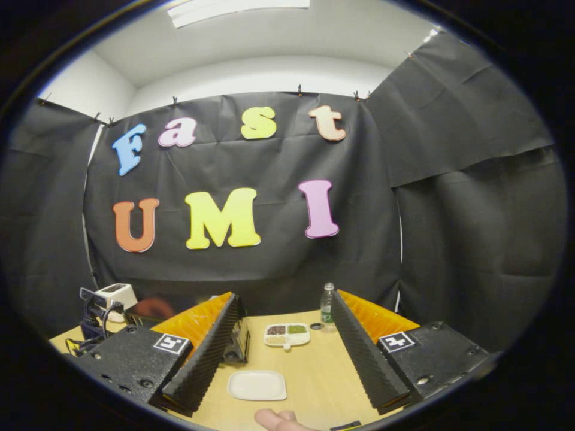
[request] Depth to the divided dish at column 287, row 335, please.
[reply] 22.0 inches
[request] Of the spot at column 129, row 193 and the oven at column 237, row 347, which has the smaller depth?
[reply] the oven at column 237, row 347
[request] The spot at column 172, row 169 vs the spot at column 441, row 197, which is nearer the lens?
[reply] the spot at column 441, row 197
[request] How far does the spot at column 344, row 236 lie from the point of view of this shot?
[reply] 36.3 inches
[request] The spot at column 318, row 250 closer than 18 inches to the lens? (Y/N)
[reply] N
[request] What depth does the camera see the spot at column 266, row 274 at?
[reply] 33.3 inches
